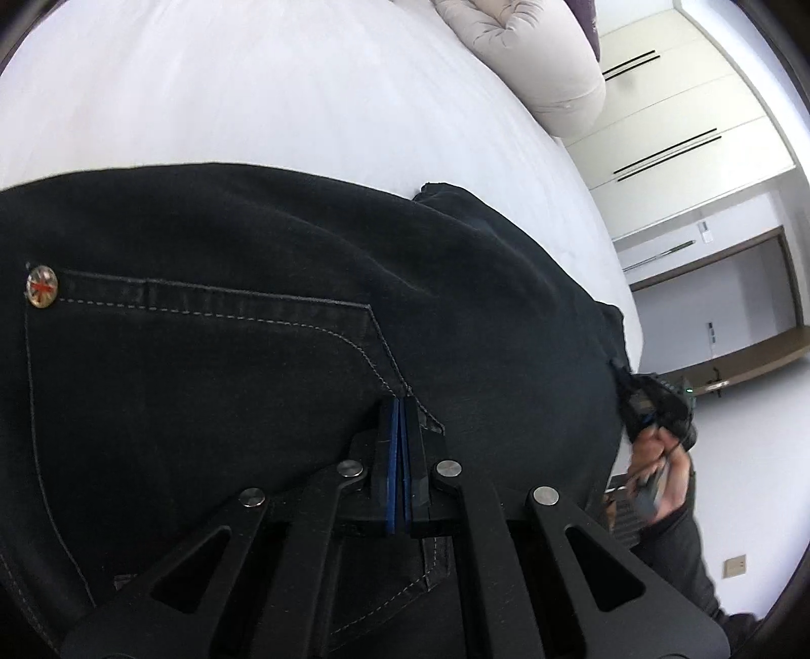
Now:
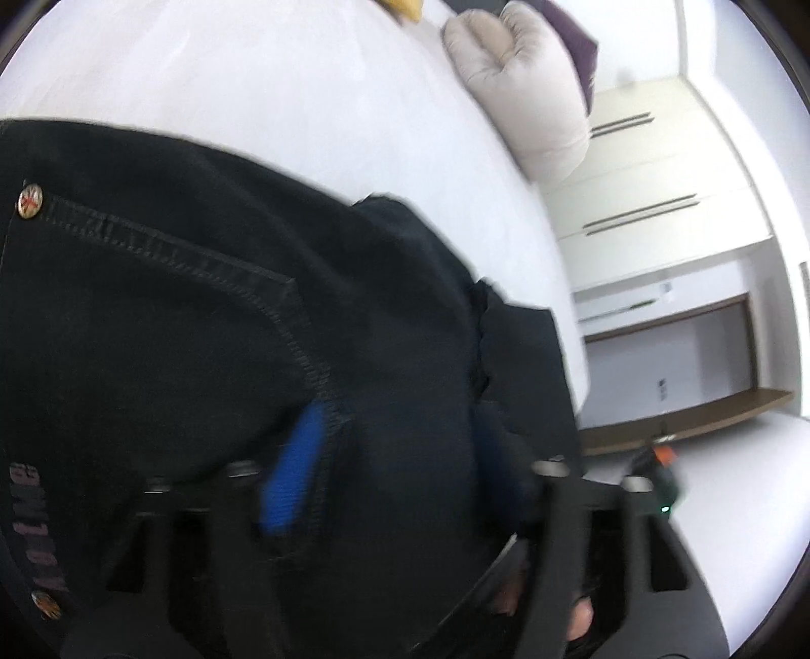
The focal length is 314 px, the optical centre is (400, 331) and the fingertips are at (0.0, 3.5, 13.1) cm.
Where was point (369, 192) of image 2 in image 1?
[422, 182]
